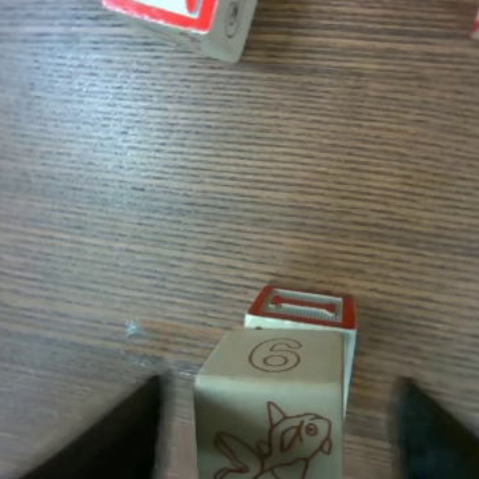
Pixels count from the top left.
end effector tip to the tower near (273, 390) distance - 1 centimetre
